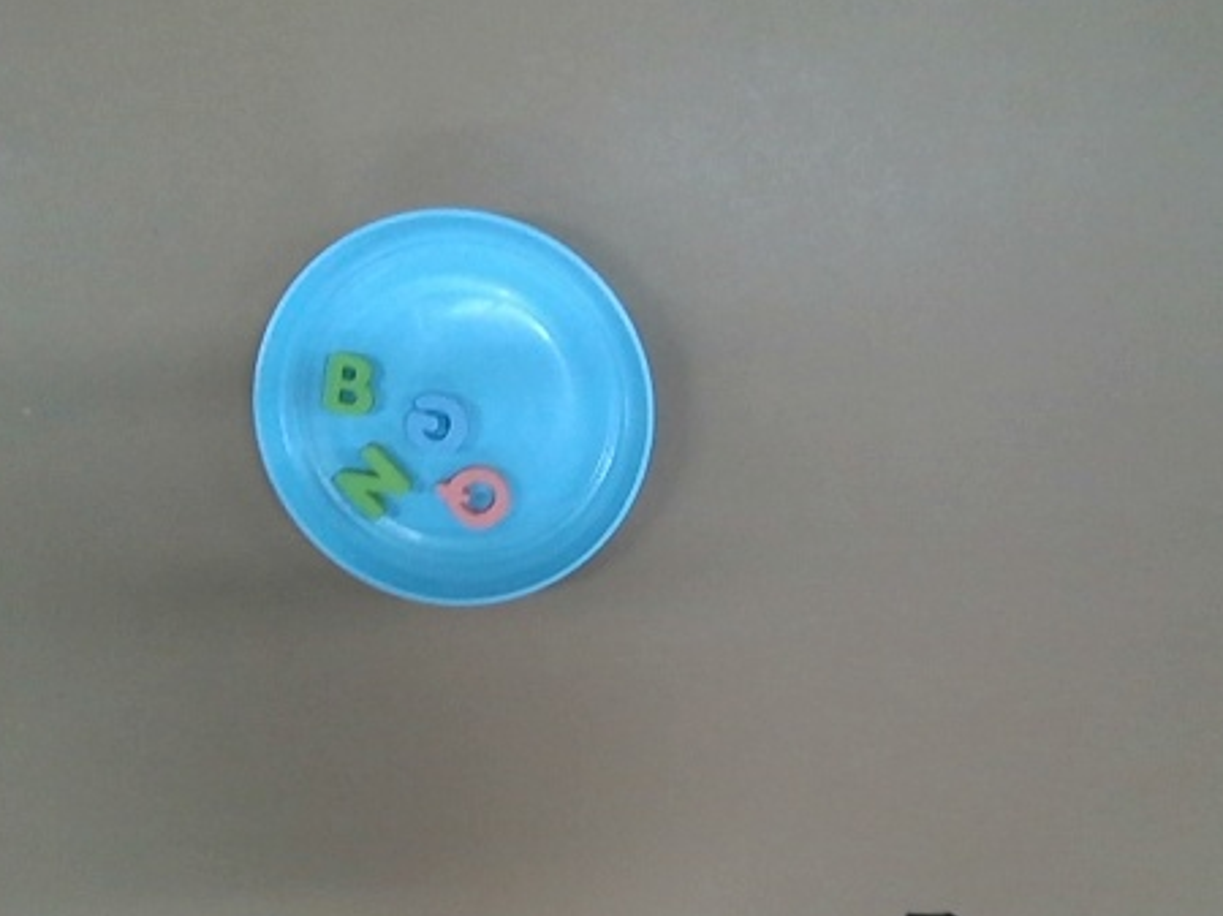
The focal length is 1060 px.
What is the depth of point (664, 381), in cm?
54.7
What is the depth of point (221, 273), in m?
0.525
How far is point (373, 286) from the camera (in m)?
0.523
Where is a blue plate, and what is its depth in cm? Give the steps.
Location: (455, 379)
Opposite edges: (311, 265), (597, 551)
Span in pixels = √((597 − 311)² + (551 − 265)²) = 404 px
True span ≈ 19.9 cm
Distance from the camera = focal length × true span / span in pixels = 1060 × 19.9 / 404 = 52.2 cm
